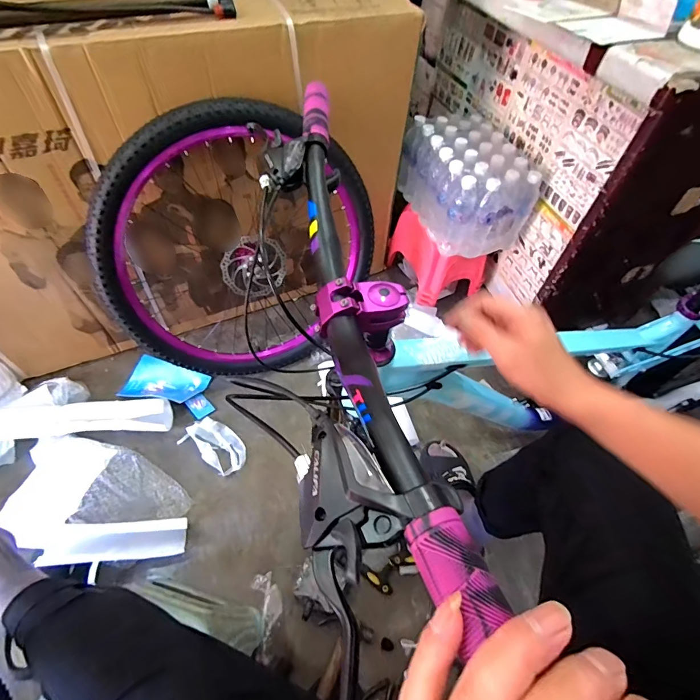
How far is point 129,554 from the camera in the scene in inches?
31.85

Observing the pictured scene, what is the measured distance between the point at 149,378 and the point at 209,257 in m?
0.385

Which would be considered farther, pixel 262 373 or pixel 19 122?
pixel 262 373

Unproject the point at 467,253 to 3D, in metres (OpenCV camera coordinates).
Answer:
(0.326, -0.266, 1.098)

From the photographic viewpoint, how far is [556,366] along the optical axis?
1.229 feet

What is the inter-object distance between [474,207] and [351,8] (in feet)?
1.606

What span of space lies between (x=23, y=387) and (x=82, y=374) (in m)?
0.134

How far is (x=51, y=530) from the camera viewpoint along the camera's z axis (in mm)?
818

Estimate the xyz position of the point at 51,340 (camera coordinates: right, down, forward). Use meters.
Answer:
(-0.783, -0.026, 1.040)

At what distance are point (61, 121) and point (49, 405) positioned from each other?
0.642 m

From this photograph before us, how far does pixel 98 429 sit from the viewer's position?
98.4 cm

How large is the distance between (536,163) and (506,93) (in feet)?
0.725

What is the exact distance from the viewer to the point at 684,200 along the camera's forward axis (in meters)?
0.914

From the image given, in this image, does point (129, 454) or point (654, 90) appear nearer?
point (654, 90)

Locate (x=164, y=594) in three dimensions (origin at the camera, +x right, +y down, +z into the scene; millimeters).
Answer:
(-307, 404, 655)

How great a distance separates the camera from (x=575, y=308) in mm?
1191

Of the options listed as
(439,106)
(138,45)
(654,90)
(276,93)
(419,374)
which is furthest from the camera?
(439,106)

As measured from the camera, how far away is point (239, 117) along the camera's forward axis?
0.763 meters

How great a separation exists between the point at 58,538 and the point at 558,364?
96.6 cm

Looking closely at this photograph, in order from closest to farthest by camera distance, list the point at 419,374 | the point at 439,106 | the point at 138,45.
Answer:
1. the point at 419,374
2. the point at 138,45
3. the point at 439,106

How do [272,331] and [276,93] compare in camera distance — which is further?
[272,331]

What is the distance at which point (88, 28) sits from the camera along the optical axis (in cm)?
68.9

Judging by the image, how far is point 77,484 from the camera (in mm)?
897
